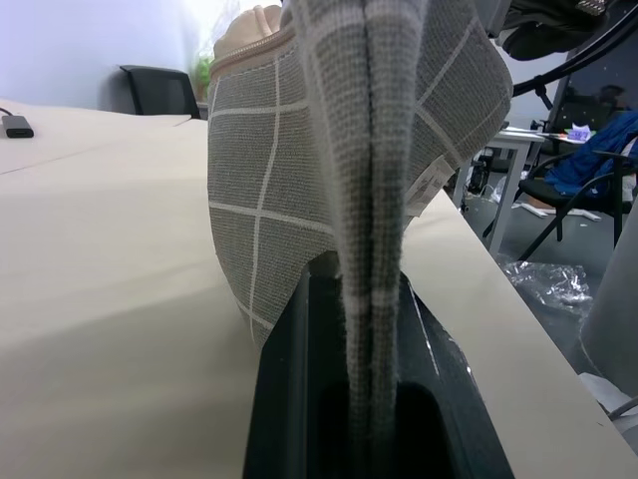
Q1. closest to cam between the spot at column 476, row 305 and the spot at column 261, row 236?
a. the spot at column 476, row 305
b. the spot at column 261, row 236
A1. b

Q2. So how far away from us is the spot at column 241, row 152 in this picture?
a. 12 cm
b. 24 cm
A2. a

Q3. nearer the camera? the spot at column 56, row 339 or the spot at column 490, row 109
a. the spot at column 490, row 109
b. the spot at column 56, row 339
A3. a

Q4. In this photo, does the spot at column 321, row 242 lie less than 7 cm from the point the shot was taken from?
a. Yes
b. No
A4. b

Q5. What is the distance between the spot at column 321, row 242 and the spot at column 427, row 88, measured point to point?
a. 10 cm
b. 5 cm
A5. b

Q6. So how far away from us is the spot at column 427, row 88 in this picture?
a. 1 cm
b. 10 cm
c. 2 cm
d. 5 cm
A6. b

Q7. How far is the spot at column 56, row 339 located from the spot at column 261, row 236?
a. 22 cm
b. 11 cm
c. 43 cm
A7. b

